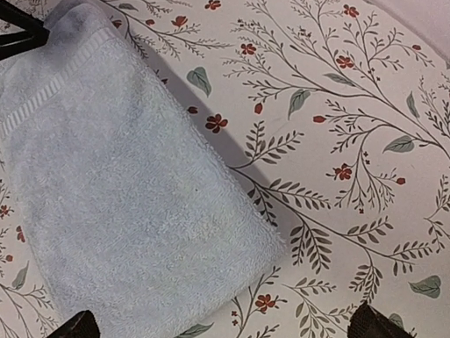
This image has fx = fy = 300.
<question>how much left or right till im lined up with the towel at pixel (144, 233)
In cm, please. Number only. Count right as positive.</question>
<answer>-5.9</answer>
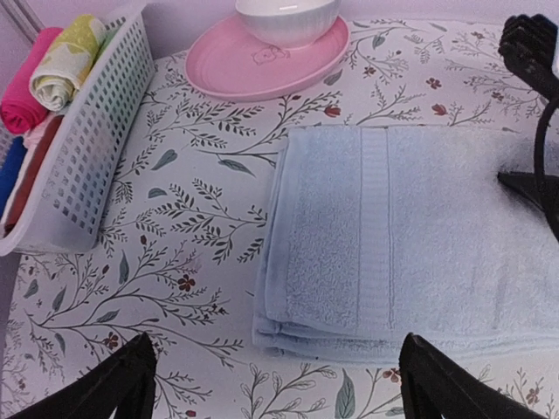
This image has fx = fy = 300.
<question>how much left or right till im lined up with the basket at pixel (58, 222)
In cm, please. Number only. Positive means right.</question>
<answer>-17.7</answer>
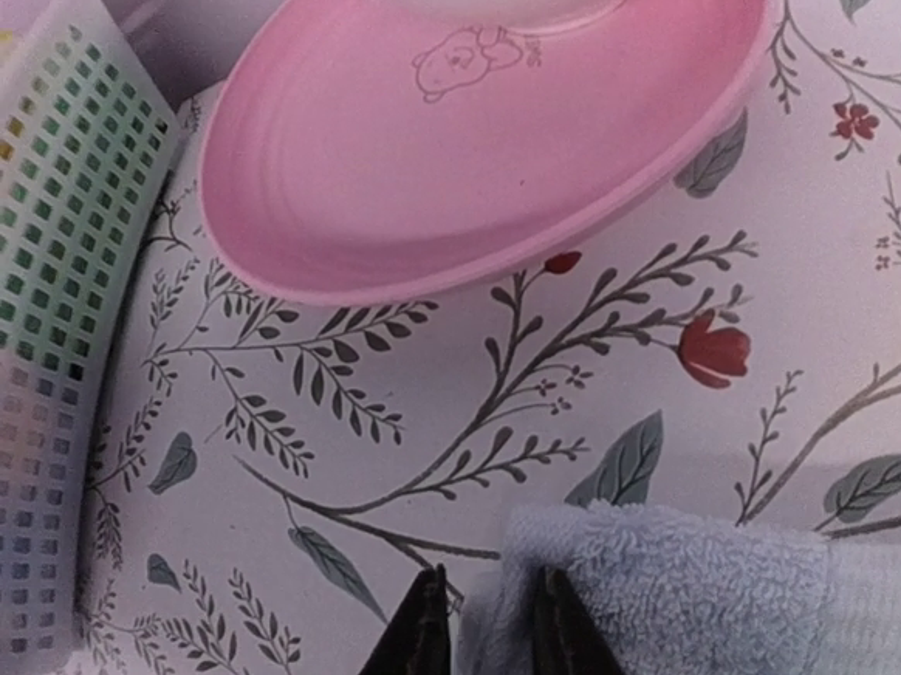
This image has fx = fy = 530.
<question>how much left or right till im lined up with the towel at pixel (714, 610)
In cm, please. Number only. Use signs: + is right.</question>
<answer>3.8</answer>
